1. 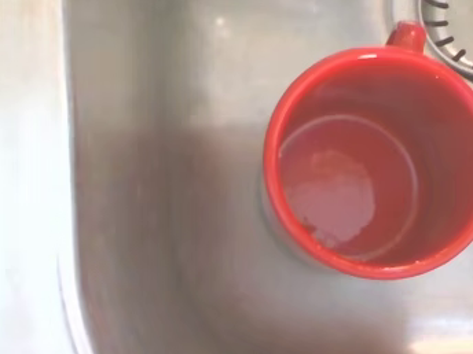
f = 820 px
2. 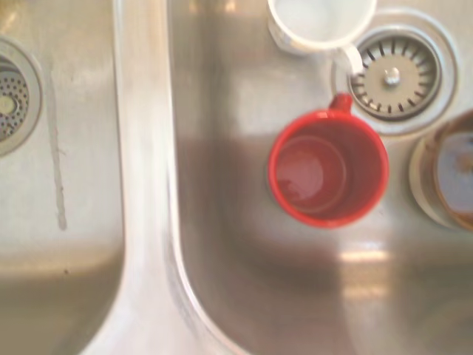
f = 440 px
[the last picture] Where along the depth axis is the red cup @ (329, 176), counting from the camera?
42.0 cm
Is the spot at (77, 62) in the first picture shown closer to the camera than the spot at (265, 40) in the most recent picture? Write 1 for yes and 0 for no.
1
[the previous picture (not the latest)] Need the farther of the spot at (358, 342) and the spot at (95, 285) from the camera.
the spot at (358, 342)
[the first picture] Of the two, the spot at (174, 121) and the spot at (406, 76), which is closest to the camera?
the spot at (406, 76)
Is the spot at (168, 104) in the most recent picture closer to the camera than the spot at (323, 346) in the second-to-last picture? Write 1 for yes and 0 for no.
1
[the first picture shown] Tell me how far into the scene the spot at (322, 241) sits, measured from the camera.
39.9 cm
